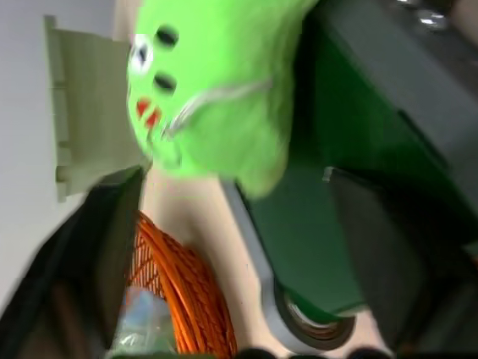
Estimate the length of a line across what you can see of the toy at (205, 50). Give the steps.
Actual size ~ 5.5 cm
Edges: (134, 31), (292, 74)
Size in pixels = sqrt((292 - 134)**2 + (74 - 31)**2) = 164 px
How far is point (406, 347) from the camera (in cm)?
7.1
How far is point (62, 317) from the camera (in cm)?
6.6
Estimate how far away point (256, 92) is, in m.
0.096
